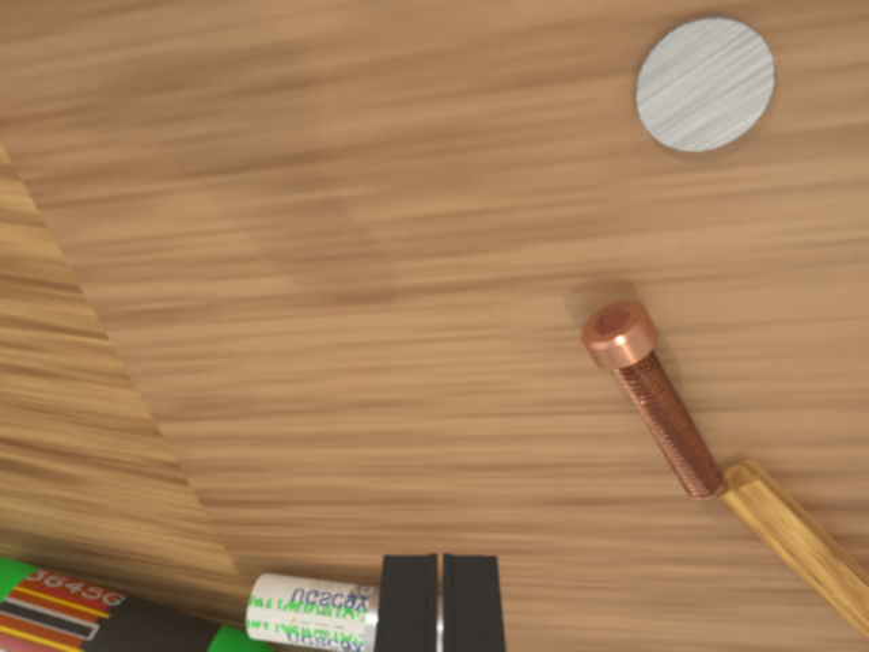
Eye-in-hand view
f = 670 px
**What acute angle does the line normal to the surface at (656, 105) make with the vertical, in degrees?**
0

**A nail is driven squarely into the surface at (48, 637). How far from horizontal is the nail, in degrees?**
9

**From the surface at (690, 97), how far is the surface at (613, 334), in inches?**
2

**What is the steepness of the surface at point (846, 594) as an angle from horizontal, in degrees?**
0

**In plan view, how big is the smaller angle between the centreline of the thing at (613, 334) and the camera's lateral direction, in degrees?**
57

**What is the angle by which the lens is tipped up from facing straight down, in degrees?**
37

